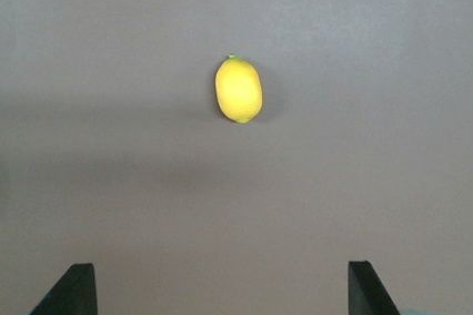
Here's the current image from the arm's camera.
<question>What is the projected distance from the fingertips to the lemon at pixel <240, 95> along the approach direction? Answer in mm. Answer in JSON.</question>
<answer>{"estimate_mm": 398}</answer>
